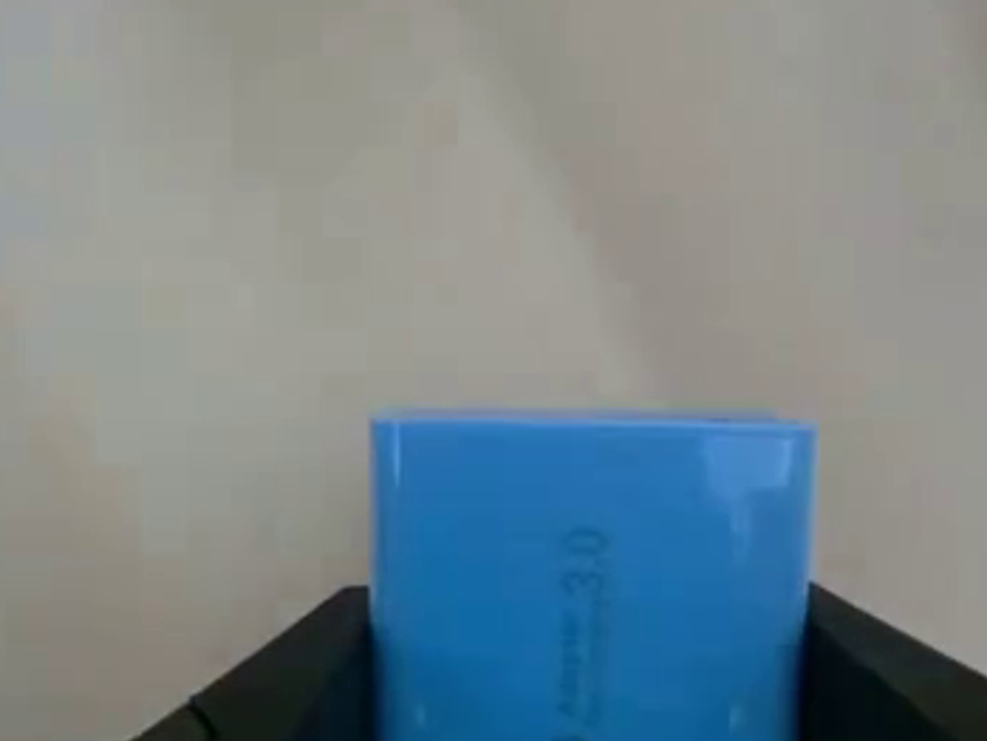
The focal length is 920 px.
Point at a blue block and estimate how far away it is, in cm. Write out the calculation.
Location: (595, 569)
Edge pixels: (377, 674), (796, 682)
Size in the image = sqrt((796 - 377)^2 + (682 - 674)^2) = 419 px
True size: about 4.2 cm
Depth = focal length * true size / size in the image = 920 * 4.2 / 419 = 9.2 cm
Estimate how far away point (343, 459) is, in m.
0.16
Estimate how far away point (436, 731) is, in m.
0.09
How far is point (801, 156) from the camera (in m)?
0.18
